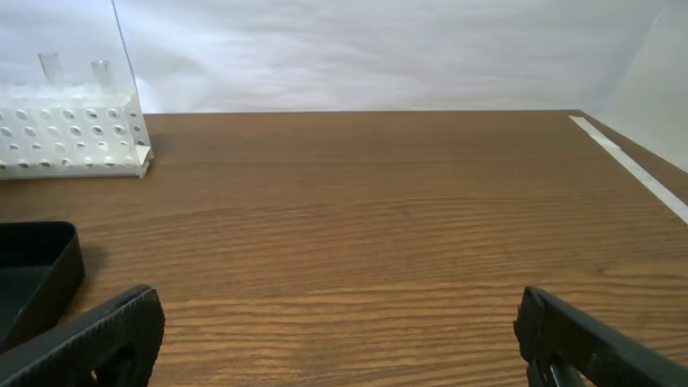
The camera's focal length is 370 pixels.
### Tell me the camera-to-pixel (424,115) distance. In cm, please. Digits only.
64.0

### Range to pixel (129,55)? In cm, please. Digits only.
52.9

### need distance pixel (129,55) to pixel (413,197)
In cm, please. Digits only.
45.4

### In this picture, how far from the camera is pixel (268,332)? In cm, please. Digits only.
27.4

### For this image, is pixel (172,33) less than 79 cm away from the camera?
yep

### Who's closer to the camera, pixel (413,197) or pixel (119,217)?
pixel (119,217)

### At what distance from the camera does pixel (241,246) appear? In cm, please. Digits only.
34.6

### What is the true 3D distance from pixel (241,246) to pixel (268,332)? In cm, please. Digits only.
9.9

